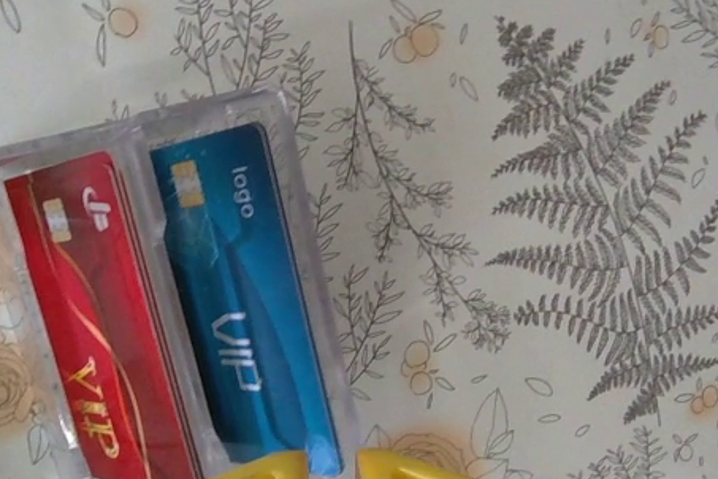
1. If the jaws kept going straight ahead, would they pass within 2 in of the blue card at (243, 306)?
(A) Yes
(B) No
A
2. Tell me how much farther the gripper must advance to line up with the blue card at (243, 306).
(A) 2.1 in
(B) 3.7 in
A
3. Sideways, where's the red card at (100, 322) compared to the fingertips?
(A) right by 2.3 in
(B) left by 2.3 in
B
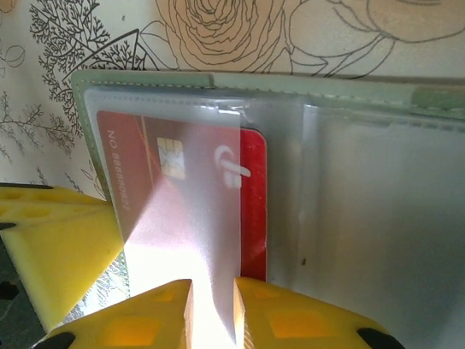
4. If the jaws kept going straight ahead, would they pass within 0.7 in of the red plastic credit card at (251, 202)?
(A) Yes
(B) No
B
